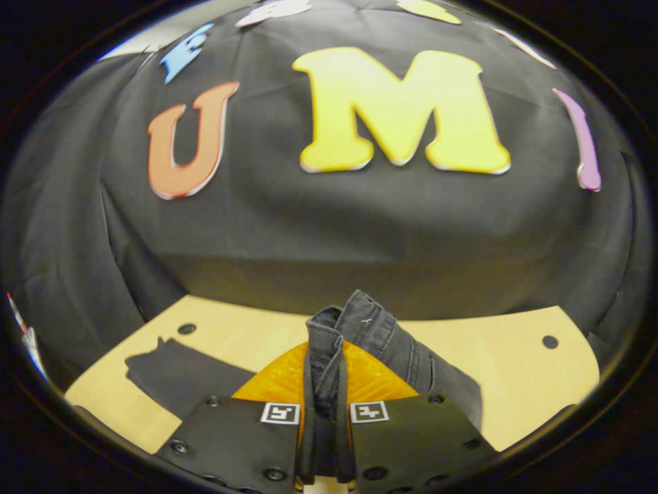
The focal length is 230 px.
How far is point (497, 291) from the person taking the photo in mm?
384

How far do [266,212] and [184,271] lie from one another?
36.6 centimetres

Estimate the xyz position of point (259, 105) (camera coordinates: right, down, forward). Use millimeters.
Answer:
(-126, -300, 315)

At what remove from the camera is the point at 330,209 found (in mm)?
365

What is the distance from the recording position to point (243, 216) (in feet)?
1.317

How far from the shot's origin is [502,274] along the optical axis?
1.167 ft

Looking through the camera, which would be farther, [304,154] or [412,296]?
[412,296]

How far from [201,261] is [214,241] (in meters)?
0.097

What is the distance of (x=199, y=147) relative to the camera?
1.196 ft

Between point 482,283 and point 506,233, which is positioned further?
point 482,283

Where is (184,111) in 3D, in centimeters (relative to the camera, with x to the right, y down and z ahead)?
(-33.2, -36.3, 33.4)

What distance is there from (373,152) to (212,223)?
1.171 ft

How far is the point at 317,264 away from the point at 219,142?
34.5 cm

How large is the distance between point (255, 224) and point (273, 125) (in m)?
0.216

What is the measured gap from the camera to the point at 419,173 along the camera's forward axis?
30.7 centimetres

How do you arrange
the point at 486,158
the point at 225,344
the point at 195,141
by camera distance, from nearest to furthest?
the point at 486,158 → the point at 195,141 → the point at 225,344

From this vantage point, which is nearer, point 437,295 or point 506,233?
point 506,233

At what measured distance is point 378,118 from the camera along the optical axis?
0.957 ft

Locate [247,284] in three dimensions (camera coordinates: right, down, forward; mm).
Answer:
(-198, 103, 504)

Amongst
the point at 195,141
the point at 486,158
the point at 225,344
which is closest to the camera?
the point at 486,158

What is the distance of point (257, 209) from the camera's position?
390 millimetres

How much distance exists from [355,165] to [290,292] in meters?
0.338

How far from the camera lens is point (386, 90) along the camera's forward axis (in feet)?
0.877
